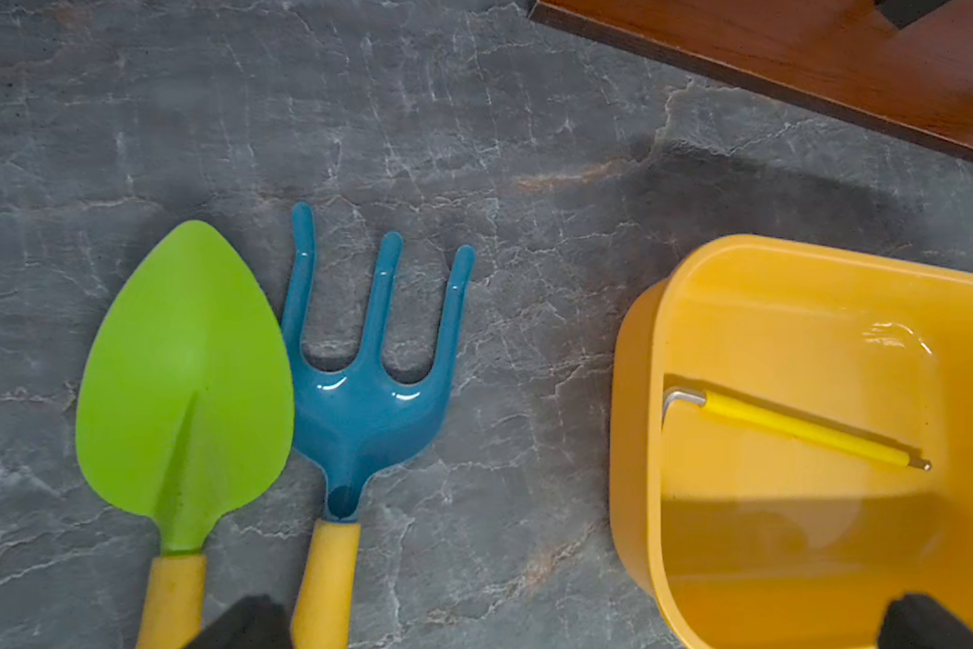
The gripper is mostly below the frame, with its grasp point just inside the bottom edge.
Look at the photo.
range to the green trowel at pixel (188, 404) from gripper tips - 20 centimetres
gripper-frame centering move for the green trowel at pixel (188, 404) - left by 14 centimetres, down by 6 centimetres
